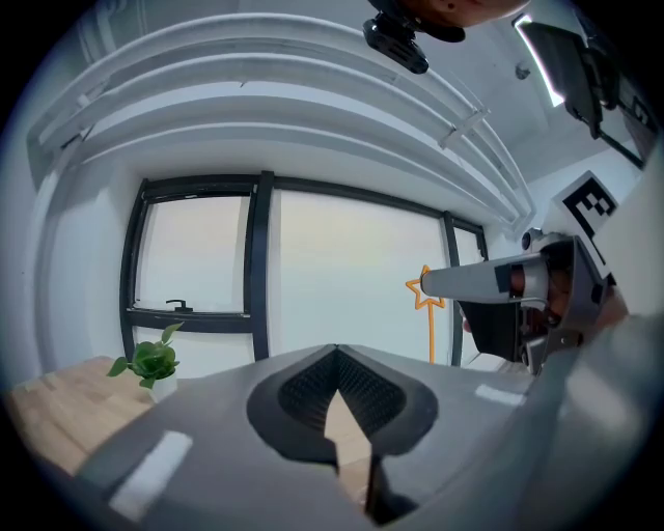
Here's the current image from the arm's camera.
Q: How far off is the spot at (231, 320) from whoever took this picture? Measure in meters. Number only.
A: 0.684
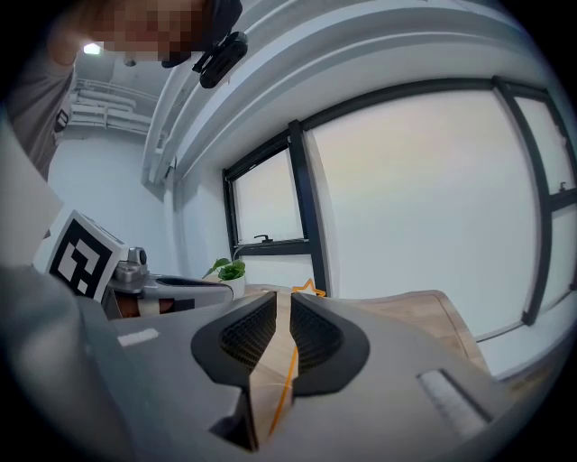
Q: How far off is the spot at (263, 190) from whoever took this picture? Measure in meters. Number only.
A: 1.073
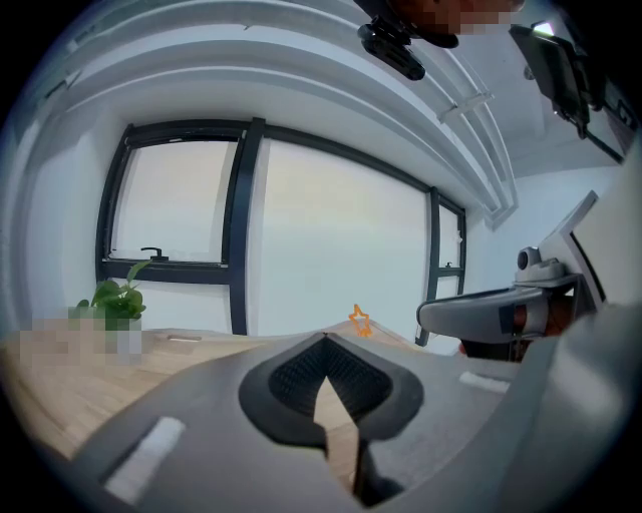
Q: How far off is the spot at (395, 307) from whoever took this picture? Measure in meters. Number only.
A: 1.161
